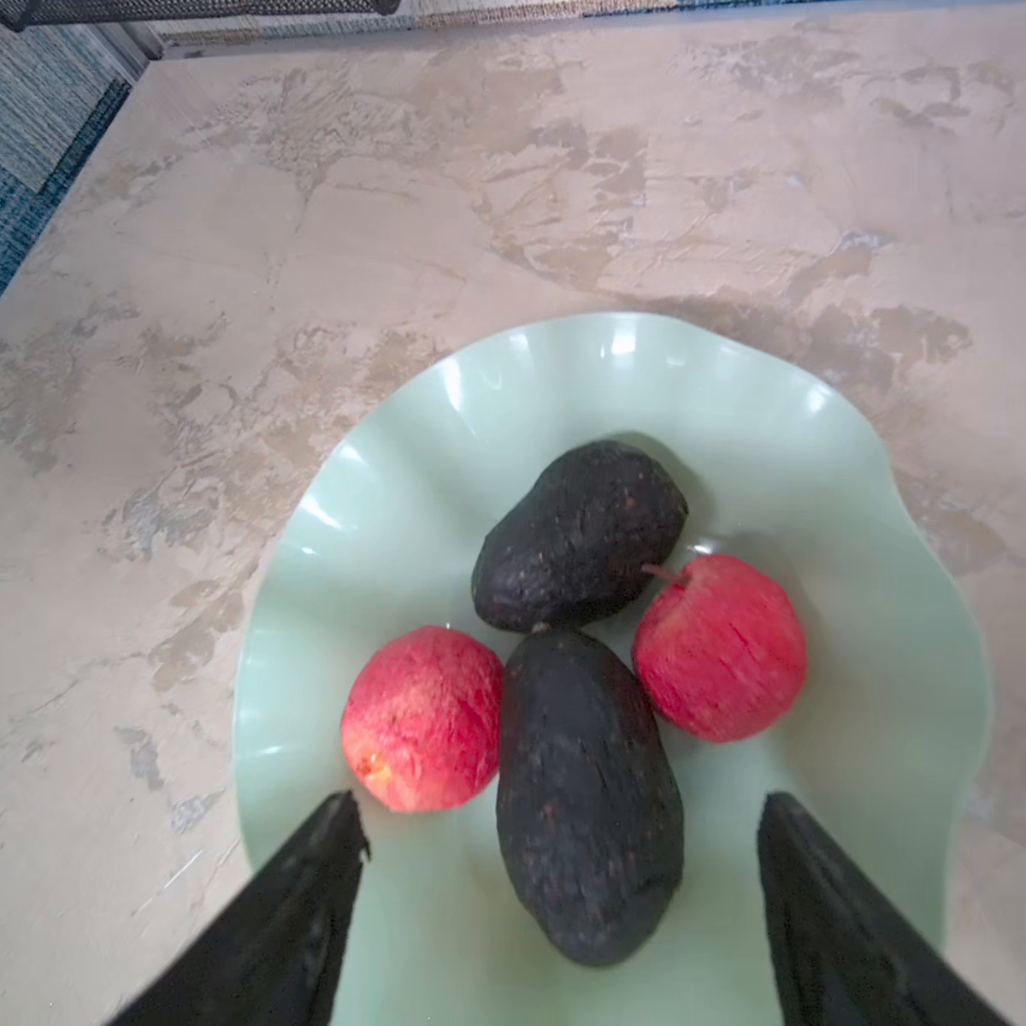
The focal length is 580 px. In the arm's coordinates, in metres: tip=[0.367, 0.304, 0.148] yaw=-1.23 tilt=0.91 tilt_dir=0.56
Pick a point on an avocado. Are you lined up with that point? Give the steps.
Avocado: pixel (586, 826)
Going straight down, the gripper lands at: (627, 810)
Offset right in the image ~ -0.011 m
Offset up in the image ~ -0.004 m
Image right, in the arm's axes = (cos(yaw), sin(yaw)) = (cos(-1.23), sin(-1.23)) = (0.334, -0.942)
Image up, in the arm's axes = (-sin(yaw), cos(yaw)) = (0.942, 0.334)
Move = offset right * image right + offset up * image up = -0.011 * (0.334, -0.942) + (-0.004) * (0.942, 0.334) = (-0.007, 0.009) m
Target = tip + move = (0.367, 0.304) + (-0.007, 0.009) = (0.360, 0.313) m
Length of the move = sqrt((-0.007)**2 + 0.009**2) = 0.011 m
Lined up (within 0.02 m)? 0.011 < 0.02, so yes
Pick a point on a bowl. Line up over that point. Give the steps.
Bowl: pixel (894, 676)
Going straight down, the gripper lands at: (627, 810)
Offset right in the image ~ 0.077 m
Offset up in the image ~ 0.032 m
Image right, in the arm's axes = (cos(yaw), sin(yaw)) = (cos(-1.23), sin(-1.23)) = (0.334, -0.942)
Image up, in the arm's axes = (-sin(yaw), cos(yaw)) = (0.942, 0.334)
Move = offset right * image right + offset up * image up = 0.077 * (0.334, -0.942) + 0.032 * (0.942, 0.334) = (0.056, -0.062) m
Target = tip + move = (0.367, 0.304) + (0.056, -0.062) = (0.423, 0.242) m
Length of the move = sqrt(0.056**2 + (-0.062)**2) = 0.084 m
Lined up already (within 0.02 m)? 0.084 >= 0.02, so no
